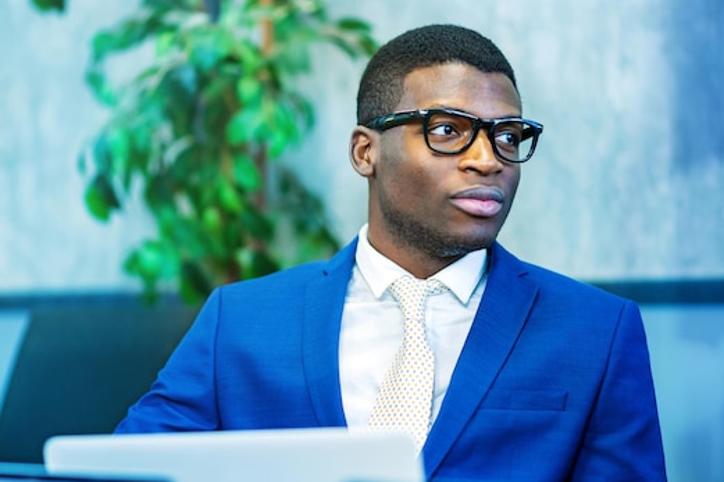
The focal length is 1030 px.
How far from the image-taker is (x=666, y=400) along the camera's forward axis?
2.35m

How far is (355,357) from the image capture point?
1.49 meters

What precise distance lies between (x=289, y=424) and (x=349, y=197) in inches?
55.8

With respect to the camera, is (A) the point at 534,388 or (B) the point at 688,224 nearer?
(A) the point at 534,388

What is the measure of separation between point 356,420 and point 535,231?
1.23 metres

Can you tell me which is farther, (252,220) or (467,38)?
(252,220)

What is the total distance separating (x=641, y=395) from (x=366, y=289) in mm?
425

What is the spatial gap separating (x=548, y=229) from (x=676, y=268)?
32 centimetres

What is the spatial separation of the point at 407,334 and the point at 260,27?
5.54 ft

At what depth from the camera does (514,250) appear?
258 centimetres

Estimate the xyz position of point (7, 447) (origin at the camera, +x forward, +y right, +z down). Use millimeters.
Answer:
(1967, -679, 397)

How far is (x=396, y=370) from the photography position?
1.43 metres

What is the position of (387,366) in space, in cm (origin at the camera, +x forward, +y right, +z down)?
(147, 4, 18)

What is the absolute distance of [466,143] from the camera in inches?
55.9

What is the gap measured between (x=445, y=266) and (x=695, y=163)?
3.49 ft

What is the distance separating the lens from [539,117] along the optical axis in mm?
2540

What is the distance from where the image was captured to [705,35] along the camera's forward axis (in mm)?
2357

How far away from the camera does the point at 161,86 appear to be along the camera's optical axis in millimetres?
2625

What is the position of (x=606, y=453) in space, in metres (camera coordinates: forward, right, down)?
(1.37, 0.32, 0.28)

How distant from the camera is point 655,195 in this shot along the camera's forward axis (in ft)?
7.92

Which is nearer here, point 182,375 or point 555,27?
point 182,375
